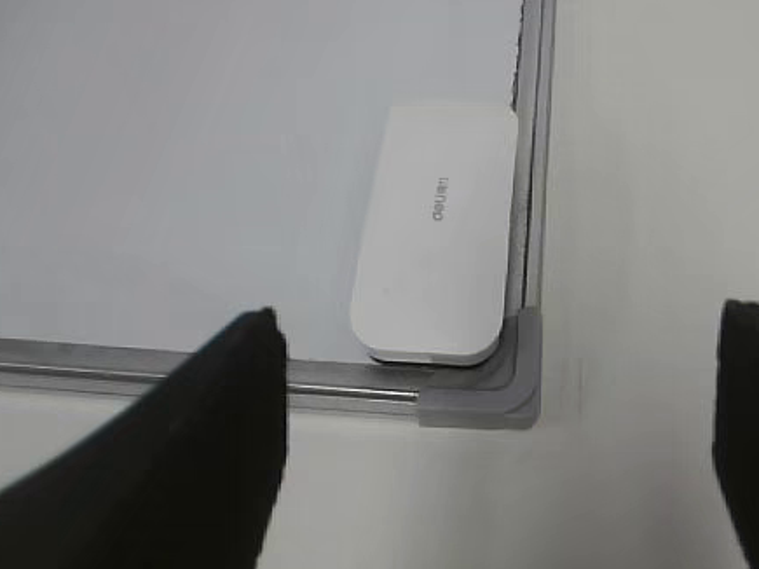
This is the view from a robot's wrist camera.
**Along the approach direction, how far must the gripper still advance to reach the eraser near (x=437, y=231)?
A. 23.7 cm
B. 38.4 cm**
A

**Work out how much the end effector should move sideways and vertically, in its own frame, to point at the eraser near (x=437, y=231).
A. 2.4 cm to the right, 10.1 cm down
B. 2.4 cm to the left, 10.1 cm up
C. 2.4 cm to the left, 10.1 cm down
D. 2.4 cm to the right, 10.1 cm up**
C

